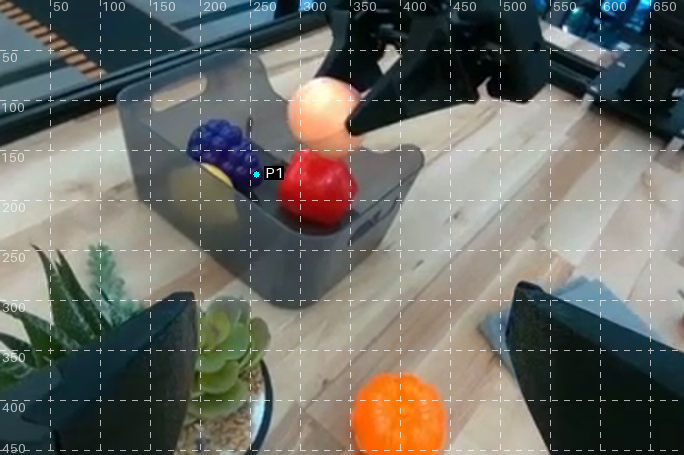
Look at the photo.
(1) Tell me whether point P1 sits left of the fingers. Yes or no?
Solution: yes
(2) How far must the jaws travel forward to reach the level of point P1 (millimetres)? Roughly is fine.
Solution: 332
